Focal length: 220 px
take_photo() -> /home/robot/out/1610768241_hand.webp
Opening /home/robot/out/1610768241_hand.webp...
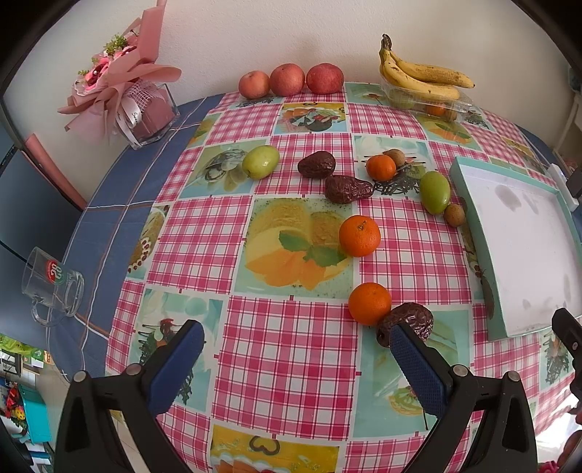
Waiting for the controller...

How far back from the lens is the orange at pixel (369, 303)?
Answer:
The distance between the camera and the orange at pixel (369, 303) comes out to 16.2 centimeters.
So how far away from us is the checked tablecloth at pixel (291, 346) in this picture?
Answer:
The camera sees the checked tablecloth at pixel (291, 346) at a depth of 18.1 centimeters.
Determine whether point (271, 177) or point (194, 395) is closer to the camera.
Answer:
Looking at point (271, 177) and point (194, 395), what sits nearer the lens is point (194, 395).
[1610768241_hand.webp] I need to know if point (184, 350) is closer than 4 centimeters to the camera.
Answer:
no
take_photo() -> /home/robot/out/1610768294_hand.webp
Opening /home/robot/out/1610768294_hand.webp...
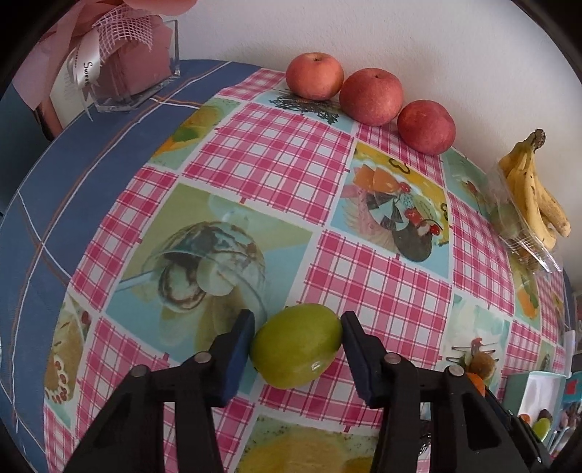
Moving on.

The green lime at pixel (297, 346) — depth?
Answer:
The photo places the green lime at pixel (297, 346) at a depth of 9.4 centimeters.
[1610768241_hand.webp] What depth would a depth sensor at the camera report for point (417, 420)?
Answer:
Point (417, 420) has a depth from the camera of 13.1 centimeters.
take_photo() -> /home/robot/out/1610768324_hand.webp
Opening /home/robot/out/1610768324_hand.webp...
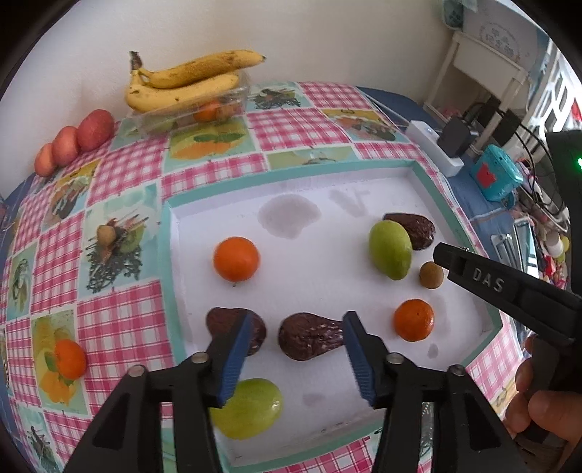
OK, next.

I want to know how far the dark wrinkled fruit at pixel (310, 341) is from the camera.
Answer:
The dark wrinkled fruit at pixel (310, 341) has a depth from the camera of 13.8 centimeters.
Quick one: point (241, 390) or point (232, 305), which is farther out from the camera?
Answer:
Comparing point (232, 305) with point (241, 390), the object at greater depth is point (232, 305).
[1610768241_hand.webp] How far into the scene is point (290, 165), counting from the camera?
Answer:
As far as I can tell, point (290, 165) is 27.7 centimeters from the camera.
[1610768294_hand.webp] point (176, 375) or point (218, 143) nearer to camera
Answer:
Between point (218, 143) and point (176, 375), the nearer to the camera turns out to be point (176, 375).
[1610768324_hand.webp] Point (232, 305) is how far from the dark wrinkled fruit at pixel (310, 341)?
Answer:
The distance from the dark wrinkled fruit at pixel (310, 341) to point (232, 305) is 6.9 centimeters.
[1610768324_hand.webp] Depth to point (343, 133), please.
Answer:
The range from the camera to point (343, 133) is 27.4 centimeters.
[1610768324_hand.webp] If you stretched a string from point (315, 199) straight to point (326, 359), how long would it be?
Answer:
Straight-line distance, point (315, 199) to point (326, 359): 15.1 centimeters.
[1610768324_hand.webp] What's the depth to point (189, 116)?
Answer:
Point (189, 116) lies at roughly 24.7 centimeters from the camera.
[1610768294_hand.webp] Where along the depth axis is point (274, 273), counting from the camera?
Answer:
From the lens, point (274, 273) is about 14.0 centimeters away.
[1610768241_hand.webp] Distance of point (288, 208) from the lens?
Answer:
The camera is separated from point (288, 208) by 24.5 centimeters.
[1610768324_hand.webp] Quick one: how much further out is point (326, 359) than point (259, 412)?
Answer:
The offset in depth of point (326, 359) relative to point (259, 412) is 4.8 centimeters.
